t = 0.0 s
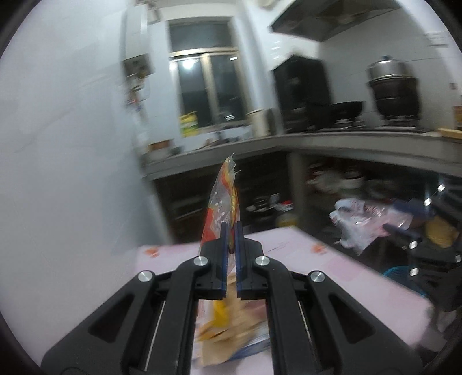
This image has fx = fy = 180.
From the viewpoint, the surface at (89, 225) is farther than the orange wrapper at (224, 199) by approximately 0.180 m.
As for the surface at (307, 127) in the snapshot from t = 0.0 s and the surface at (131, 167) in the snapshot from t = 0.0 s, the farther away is the surface at (307, 127) in the snapshot from t = 0.0 s.
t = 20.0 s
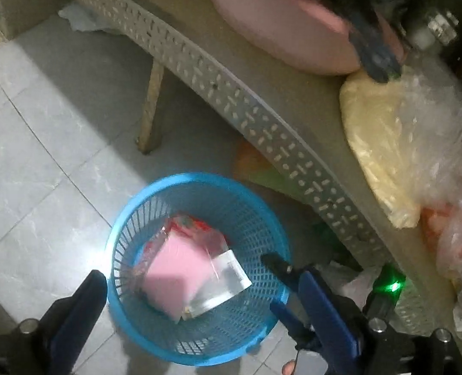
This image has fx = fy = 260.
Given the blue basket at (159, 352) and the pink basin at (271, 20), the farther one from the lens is the blue basket.
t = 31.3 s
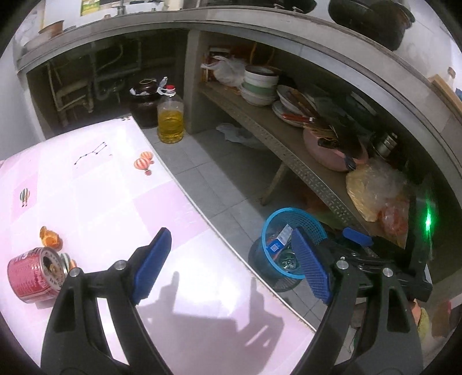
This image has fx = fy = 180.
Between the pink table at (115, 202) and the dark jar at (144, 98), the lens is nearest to the pink table.
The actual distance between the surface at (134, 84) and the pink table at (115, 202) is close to 1.237 m.
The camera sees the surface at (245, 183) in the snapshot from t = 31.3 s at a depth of 0.915 m.
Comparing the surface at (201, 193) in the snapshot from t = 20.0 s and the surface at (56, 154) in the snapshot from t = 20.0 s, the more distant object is the surface at (56, 154) in the snapshot from t = 20.0 s.
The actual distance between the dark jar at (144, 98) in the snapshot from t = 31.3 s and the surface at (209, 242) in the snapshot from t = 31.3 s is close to 1.019 m.
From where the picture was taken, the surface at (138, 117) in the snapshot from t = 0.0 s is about 0.940 m away.
